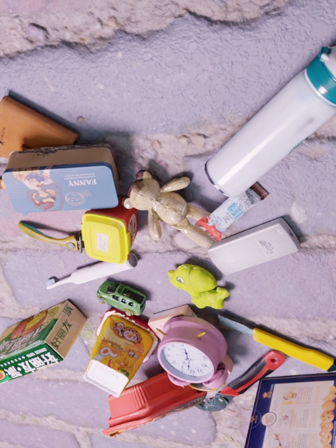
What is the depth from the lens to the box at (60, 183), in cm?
86.6
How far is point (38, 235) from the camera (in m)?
1.00
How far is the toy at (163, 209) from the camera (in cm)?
85.4
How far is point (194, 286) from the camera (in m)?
0.93
